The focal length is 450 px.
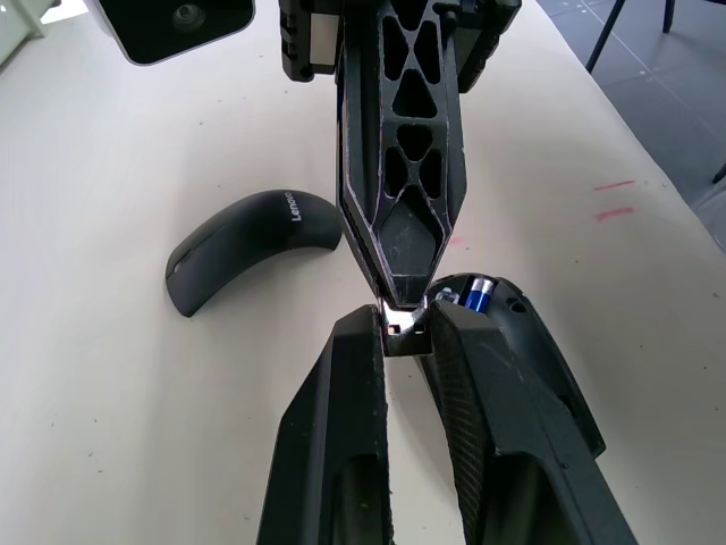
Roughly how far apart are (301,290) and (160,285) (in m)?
0.10

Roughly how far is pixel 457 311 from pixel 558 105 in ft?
0.84

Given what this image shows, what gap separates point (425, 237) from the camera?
101 mm

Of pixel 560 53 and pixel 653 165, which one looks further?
pixel 560 53

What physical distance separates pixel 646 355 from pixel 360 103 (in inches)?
6.69

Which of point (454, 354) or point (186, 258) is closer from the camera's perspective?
point (454, 354)

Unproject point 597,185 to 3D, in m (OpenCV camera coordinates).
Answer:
(0.131, -0.048, 0.248)

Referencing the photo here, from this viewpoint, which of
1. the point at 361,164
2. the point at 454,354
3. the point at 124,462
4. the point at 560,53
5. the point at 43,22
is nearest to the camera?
the point at 454,354

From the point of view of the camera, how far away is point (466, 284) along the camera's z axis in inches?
7.94

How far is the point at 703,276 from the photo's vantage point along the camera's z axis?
0.20 metres

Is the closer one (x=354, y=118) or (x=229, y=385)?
(x=354, y=118)

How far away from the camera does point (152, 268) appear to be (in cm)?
29.2

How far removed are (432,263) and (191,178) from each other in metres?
0.28

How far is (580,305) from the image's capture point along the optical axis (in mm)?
211

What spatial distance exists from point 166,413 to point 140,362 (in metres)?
0.04

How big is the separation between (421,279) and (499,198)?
0.18m

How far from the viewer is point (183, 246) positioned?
273mm

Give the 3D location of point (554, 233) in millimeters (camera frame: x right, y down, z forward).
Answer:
(102, -20, 237)

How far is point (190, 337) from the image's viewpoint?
253 millimetres

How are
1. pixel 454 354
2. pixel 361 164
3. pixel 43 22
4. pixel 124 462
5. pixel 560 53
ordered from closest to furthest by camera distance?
1. pixel 454 354
2. pixel 361 164
3. pixel 124 462
4. pixel 560 53
5. pixel 43 22

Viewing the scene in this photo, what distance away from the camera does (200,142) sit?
14.10 inches

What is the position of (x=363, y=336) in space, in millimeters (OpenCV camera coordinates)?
(0, 12, 80)

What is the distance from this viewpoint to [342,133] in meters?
0.10
